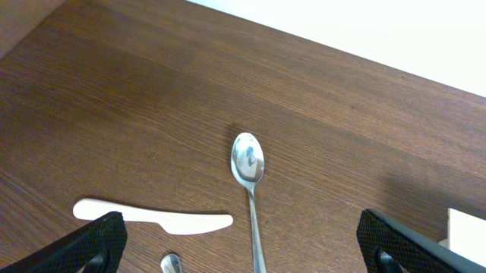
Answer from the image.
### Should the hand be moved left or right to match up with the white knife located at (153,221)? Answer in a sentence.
Aligning the TCP with the white knife located at (153,221) requires a shift to the left.

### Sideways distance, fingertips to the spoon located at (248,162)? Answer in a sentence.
For the fingers to line up with the spoon located at (248,162), the hand should shift 0.006 meters right.

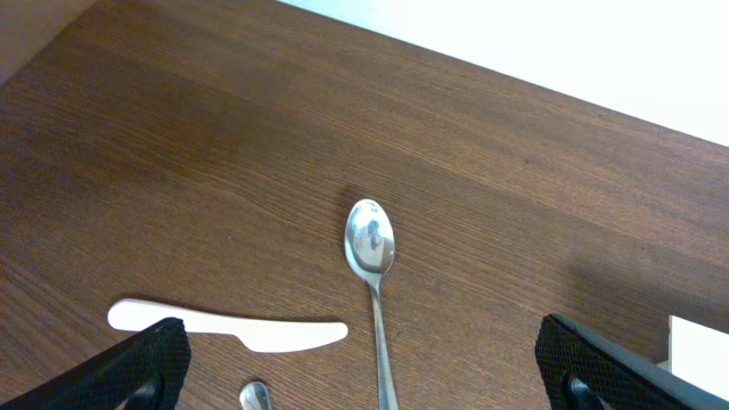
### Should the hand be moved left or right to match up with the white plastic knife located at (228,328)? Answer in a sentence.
Aligning the TCP with the white plastic knife located at (228,328) requires a shift to the left.

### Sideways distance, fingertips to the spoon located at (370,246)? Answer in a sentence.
For the fingers to line up with the spoon located at (370,246), the hand should shift 0.004 meters right.

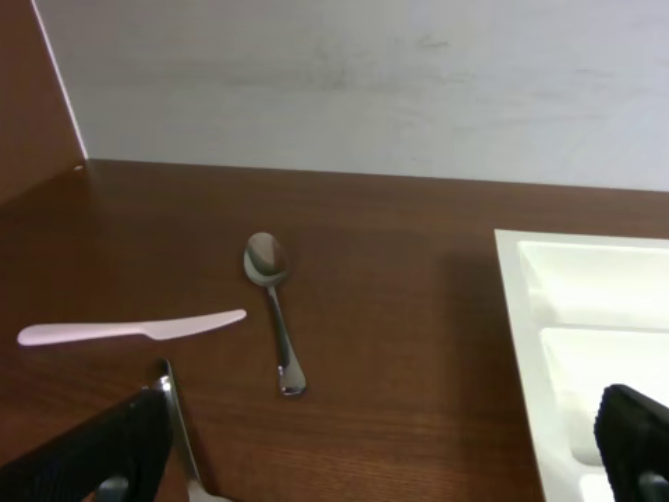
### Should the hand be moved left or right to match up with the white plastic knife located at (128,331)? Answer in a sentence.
Aligning the TCP with the white plastic knife located at (128,331) requires a shift to the left.

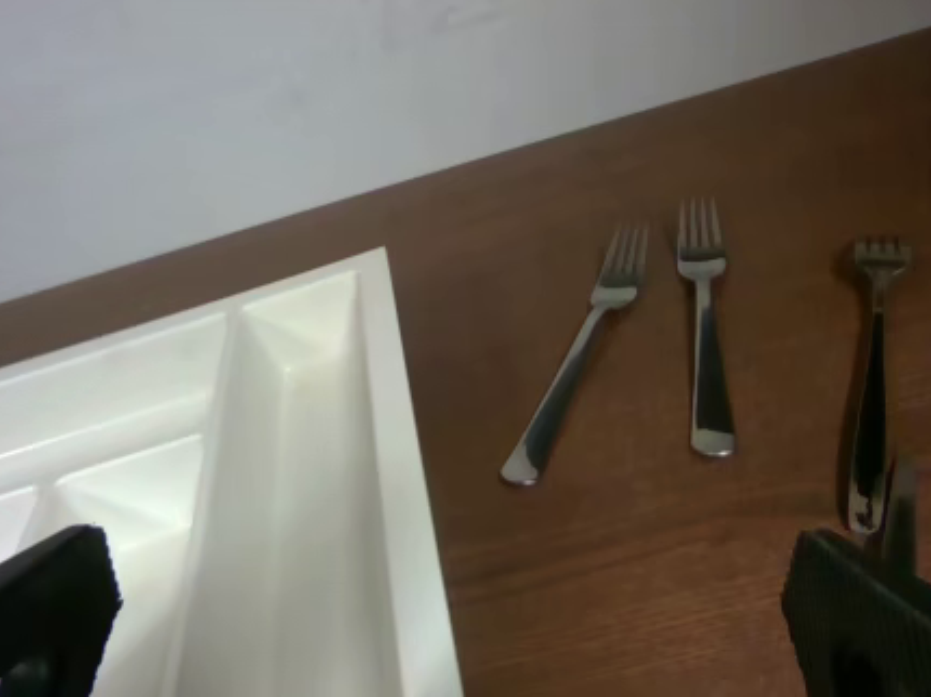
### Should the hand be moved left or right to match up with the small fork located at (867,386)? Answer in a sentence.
Aligning the TCP with the small fork located at (867,386) requires a shift to the right.

